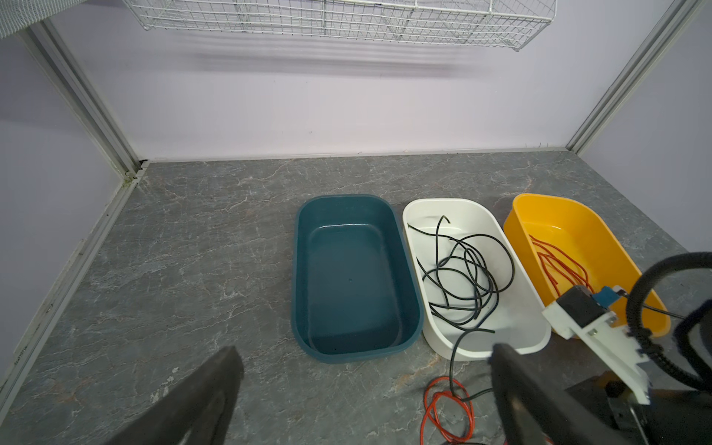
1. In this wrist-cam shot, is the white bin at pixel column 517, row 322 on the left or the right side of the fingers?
right
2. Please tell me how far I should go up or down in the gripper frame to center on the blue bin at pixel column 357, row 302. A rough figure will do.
down: 19cm
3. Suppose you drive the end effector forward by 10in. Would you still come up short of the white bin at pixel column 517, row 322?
nope
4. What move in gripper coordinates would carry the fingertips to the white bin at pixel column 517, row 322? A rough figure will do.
right: 23cm, then down: 20cm, then forward: 20cm
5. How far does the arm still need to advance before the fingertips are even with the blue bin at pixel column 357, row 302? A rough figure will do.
approximately 23cm
